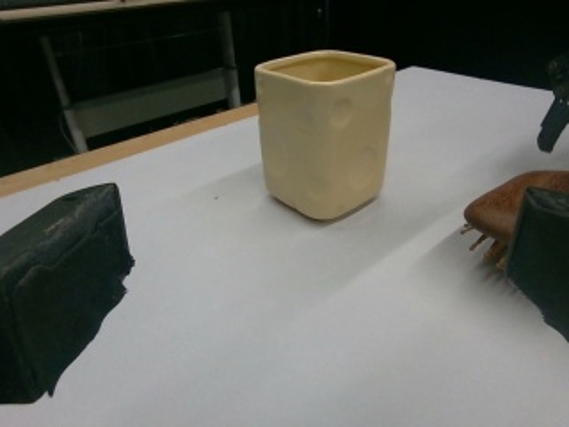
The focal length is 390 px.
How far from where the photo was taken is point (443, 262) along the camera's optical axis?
0.852 ft

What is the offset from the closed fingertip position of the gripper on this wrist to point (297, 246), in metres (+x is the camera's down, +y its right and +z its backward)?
(0.022, -0.002, -0.170)

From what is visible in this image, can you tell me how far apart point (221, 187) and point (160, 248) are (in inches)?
3.72

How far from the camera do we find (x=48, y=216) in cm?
7.4

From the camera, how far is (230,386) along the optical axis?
0.623 ft

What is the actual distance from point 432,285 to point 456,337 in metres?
0.04

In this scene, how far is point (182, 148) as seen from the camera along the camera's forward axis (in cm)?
44.0

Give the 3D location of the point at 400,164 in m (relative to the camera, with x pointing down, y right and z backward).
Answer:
(-0.048, 0.115, -0.380)

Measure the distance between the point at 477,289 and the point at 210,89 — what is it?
1.78m

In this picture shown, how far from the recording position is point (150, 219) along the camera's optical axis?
31.9cm

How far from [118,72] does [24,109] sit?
48.8 centimetres

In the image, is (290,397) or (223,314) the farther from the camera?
(223,314)

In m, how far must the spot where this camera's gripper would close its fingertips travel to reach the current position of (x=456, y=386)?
0.13

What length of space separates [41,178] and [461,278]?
42.7 centimetres

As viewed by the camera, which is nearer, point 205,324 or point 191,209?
point 205,324

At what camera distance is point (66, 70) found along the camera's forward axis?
1480mm

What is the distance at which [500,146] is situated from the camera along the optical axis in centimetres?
40.1

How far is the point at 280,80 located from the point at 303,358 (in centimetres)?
17.5

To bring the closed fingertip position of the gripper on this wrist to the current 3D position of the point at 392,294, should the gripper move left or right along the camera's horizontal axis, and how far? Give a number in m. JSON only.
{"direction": "right", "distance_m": 0.055}

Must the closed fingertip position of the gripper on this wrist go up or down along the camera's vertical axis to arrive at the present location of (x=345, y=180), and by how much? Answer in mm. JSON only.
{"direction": "up", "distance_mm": 26}

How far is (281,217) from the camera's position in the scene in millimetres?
313

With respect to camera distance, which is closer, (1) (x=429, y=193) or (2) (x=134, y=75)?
(1) (x=429, y=193)

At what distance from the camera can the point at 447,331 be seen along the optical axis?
0.696ft

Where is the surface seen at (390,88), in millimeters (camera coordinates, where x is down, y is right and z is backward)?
(-89, 75, -272)

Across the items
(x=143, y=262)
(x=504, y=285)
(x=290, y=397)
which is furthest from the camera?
(x=143, y=262)

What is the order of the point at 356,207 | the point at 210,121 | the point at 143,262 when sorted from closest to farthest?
the point at 143,262, the point at 356,207, the point at 210,121

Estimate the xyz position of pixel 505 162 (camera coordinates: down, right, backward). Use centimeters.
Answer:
(-4.9, 21.6, -37.1)
